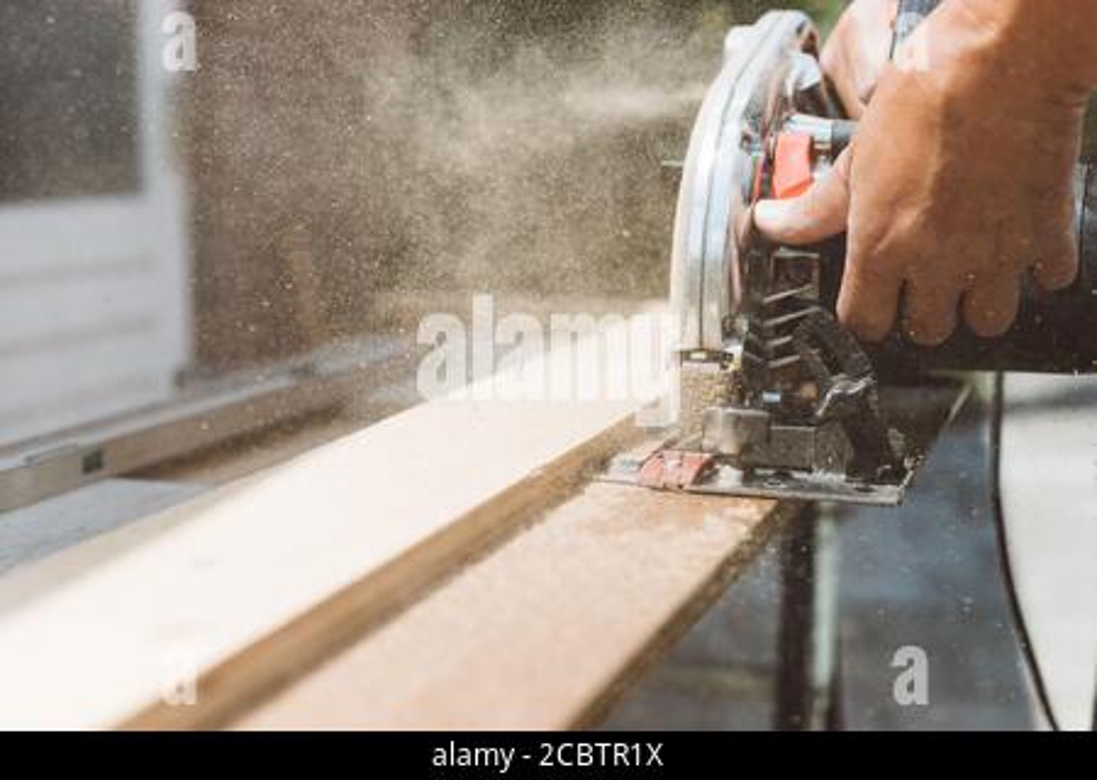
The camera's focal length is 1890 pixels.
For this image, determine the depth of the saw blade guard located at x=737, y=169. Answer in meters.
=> 1.022 meters.
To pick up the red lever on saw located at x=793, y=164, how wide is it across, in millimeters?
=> 22 millimeters.
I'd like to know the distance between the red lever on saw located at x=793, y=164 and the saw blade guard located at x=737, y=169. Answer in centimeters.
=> 3.5 centimeters.
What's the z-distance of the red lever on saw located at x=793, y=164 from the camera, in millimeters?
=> 1035 millimeters.
